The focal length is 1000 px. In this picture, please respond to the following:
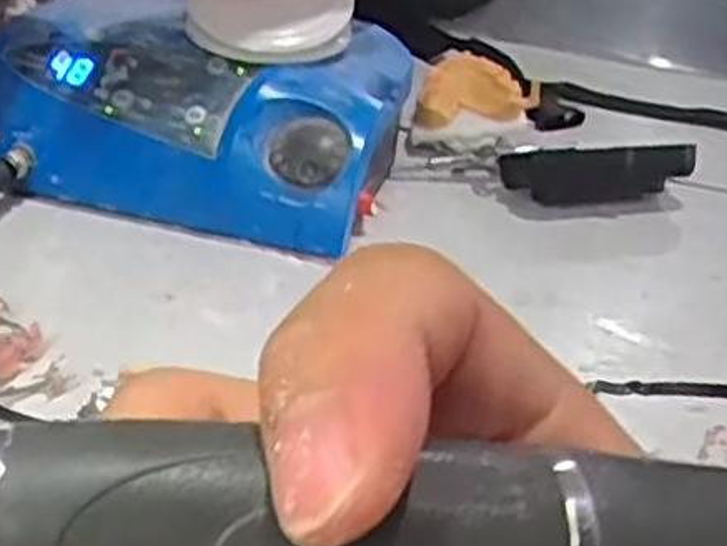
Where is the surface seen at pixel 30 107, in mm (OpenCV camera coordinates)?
(-185, -92, 548)

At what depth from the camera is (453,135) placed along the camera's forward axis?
68.1cm

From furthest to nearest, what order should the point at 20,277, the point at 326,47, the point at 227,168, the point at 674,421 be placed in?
the point at 326,47, the point at 227,168, the point at 20,277, the point at 674,421

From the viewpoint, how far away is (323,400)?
0.099 metres

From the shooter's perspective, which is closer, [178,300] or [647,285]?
[178,300]

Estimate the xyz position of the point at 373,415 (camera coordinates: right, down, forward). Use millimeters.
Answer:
(1, 14, 98)

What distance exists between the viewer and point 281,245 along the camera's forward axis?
53.3 cm

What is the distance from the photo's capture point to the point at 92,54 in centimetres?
56.3

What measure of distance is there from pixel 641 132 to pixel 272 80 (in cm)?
38.2

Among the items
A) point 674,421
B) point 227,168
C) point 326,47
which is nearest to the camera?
point 674,421

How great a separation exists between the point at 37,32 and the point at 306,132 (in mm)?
171

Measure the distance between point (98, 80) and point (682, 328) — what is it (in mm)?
339

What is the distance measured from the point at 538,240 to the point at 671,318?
0.339 ft

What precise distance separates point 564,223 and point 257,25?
21.9 cm

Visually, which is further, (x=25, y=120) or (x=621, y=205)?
(x=621, y=205)

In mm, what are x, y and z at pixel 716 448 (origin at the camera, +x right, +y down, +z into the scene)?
(147, 73, 421)

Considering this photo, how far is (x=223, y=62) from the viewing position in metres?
0.555

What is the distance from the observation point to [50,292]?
1.534ft

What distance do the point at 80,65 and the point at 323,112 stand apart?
5.61 inches

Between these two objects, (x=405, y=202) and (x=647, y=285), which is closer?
(x=647, y=285)

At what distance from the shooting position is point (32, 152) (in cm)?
54.7

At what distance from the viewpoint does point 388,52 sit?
0.617 metres

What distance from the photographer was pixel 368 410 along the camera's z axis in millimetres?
98
